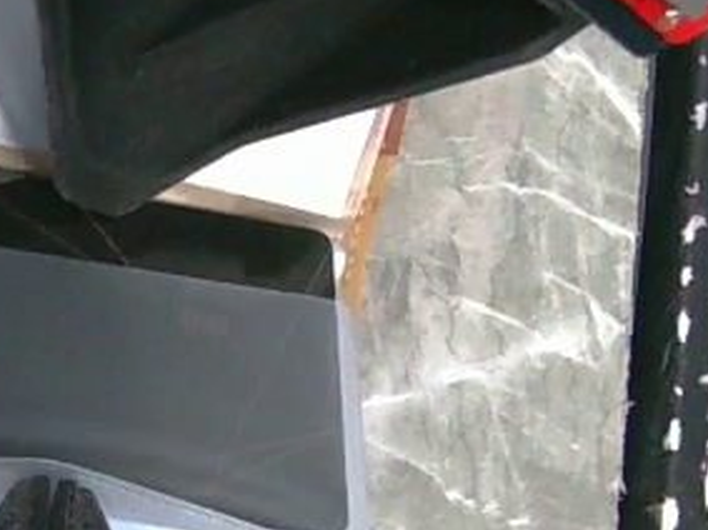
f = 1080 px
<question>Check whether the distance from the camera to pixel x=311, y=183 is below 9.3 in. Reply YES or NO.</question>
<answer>YES</answer>
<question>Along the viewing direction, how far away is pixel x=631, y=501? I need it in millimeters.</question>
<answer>236 mm</answer>
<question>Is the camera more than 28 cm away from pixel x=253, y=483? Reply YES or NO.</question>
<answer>NO</answer>
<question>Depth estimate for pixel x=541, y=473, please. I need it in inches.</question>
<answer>8.8 in</answer>
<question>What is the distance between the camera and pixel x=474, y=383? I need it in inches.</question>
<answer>8.5 in</answer>
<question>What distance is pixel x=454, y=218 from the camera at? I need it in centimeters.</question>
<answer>21.2 cm</answer>
